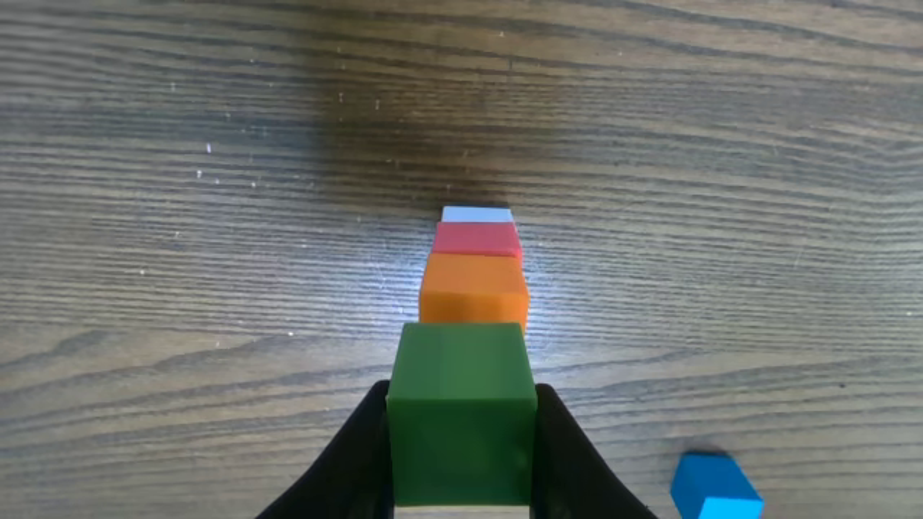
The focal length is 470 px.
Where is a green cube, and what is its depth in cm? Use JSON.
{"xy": [463, 401], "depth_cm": 8.0}
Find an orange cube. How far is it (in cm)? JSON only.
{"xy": [472, 290], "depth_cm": 11.7}
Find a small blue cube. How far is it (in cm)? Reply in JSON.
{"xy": [713, 492], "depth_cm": 20.4}
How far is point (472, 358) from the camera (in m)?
0.09
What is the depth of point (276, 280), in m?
0.19
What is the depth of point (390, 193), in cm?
18.0
